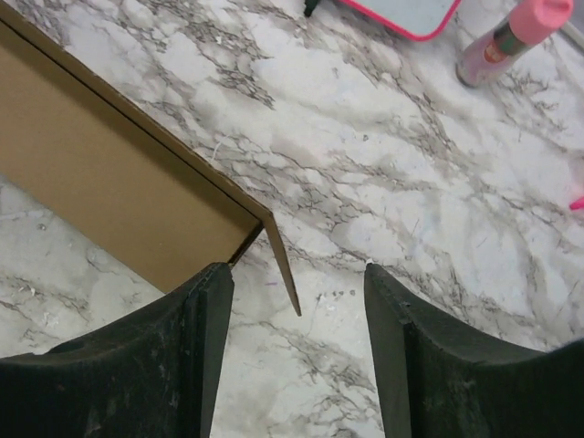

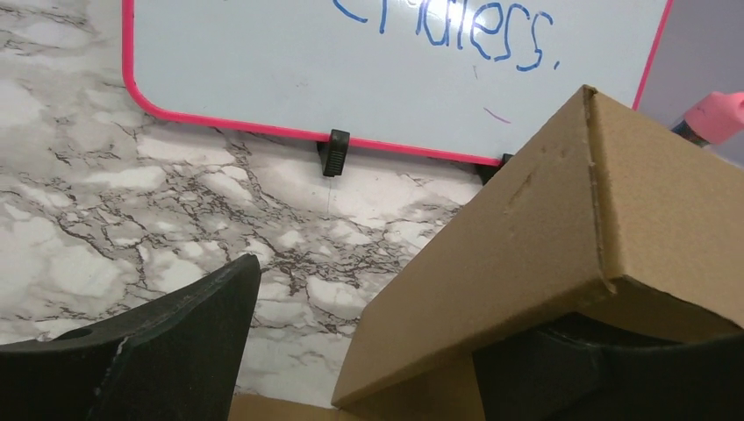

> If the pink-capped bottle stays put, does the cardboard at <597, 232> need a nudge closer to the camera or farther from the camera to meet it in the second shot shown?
farther
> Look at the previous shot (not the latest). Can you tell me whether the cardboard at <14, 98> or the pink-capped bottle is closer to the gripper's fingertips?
the cardboard
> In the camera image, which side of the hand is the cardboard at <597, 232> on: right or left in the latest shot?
right
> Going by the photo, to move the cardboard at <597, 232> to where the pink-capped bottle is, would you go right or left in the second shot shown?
right
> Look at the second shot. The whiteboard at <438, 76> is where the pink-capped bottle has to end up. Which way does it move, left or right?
left
